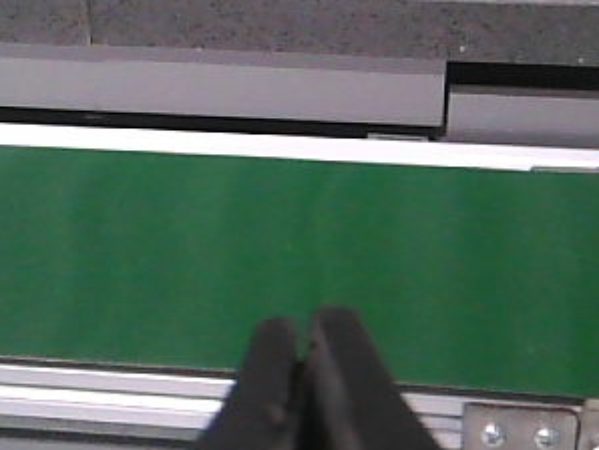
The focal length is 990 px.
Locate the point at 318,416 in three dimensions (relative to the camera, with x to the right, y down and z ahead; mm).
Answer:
(2, 17, 92)

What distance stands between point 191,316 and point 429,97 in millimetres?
312

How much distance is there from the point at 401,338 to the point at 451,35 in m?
0.291

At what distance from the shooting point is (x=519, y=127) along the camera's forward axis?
61.7 centimetres

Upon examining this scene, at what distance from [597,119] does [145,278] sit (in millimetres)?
355

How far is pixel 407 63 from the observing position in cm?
59.8

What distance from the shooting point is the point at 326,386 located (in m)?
0.096

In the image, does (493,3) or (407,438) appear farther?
(493,3)

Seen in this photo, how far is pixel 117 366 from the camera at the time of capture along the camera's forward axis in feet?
1.046

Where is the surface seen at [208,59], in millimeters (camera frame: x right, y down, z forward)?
(-57, -103, 610)

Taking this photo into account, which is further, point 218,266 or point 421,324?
point 218,266

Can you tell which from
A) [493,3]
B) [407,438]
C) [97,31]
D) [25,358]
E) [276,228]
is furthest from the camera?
[97,31]

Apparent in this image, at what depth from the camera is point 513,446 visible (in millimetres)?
310

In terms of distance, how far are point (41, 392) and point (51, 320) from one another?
2.5 centimetres

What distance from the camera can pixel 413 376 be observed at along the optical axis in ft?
1.028

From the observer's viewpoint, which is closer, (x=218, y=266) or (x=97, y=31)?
(x=218, y=266)

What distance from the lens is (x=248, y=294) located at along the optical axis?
0.352 meters

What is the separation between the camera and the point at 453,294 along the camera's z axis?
0.352 metres

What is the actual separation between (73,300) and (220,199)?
8.5 cm

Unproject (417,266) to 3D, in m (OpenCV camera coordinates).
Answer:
(0.043, 0.015, 0.368)

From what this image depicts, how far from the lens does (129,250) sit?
378 millimetres

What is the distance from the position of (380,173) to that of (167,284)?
11.8cm

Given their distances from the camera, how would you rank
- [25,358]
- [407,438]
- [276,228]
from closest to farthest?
[407,438] < [25,358] < [276,228]
